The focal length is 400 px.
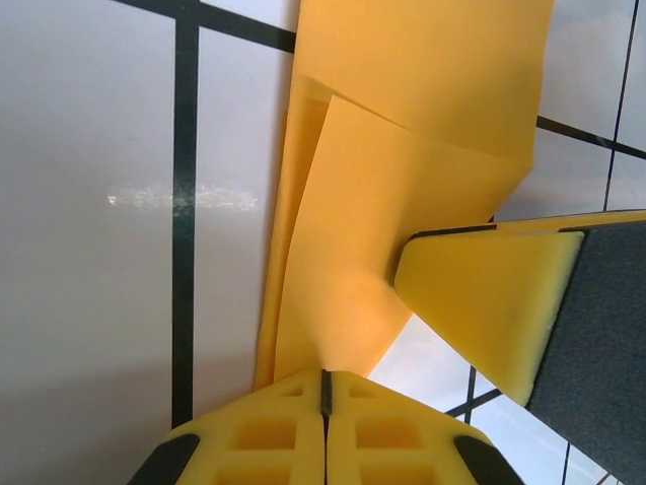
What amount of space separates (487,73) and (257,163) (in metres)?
0.081

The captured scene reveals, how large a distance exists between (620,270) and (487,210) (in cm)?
5.8

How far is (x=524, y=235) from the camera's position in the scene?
7.8cm

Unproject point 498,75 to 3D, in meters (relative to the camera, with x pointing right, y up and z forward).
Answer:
(0.053, 0.051, 0.122)

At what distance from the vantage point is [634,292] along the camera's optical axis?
7.0cm

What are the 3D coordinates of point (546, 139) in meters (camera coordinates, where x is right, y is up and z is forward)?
(0.082, 0.038, 0.146)

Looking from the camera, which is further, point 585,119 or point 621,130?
point 621,130

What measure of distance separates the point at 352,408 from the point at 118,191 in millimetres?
55

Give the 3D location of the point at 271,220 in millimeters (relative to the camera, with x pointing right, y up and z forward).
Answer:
(-11, 4, 82)

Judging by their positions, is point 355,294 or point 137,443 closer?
point 137,443

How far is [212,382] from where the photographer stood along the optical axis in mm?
79

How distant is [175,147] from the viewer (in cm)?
6.8

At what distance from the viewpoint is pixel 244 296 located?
8.1 centimetres

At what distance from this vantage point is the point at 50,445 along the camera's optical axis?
2.48 inches

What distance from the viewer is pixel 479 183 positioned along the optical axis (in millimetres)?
121

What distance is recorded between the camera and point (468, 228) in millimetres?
100

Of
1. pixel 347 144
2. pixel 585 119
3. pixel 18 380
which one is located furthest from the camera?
pixel 585 119

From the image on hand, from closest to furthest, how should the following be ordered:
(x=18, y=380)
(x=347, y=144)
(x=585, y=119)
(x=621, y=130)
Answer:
(x=18, y=380) < (x=347, y=144) < (x=585, y=119) < (x=621, y=130)

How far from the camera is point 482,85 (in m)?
0.117

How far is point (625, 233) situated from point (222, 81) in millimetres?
77

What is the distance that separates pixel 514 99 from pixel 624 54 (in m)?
0.096

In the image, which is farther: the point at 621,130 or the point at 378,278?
the point at 621,130

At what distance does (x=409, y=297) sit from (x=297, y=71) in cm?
5.8
